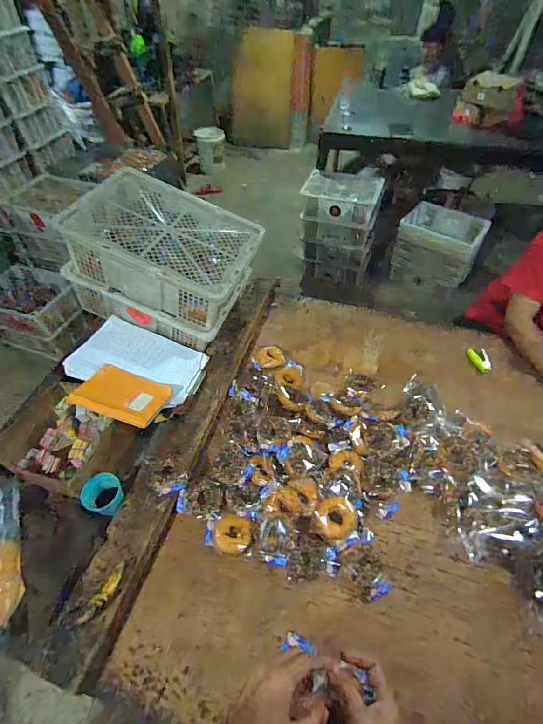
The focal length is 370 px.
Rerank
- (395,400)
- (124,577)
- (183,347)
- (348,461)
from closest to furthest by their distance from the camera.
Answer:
(124,577) → (348,461) → (395,400) → (183,347)

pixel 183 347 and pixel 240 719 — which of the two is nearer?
pixel 240 719

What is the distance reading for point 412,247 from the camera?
262.0 cm

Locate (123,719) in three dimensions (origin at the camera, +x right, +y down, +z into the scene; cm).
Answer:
(-27.0, 65.3, 68.0)

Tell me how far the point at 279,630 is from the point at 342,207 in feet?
7.57

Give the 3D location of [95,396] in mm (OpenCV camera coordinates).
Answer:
(-477, 92, 1000)

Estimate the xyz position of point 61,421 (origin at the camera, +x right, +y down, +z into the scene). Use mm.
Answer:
(-583, 164, 1024)

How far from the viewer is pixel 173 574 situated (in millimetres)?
806

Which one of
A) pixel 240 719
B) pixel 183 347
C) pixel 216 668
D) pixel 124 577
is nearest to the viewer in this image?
pixel 240 719

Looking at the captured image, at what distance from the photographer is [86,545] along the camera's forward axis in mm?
808

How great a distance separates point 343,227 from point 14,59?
6.902ft

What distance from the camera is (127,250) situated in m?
0.97

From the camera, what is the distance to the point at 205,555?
2.728ft

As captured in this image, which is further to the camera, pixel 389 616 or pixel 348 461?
pixel 348 461

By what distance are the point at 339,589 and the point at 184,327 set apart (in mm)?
758

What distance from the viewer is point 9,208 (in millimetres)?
2190

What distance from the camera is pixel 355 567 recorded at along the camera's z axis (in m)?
0.80

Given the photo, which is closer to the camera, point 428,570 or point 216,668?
point 216,668

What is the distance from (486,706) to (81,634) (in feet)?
2.55

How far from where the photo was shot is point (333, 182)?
8.585 ft

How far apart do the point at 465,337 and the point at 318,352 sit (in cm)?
52.0

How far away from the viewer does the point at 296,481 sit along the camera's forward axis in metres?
0.89

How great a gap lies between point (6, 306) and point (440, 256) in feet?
9.25
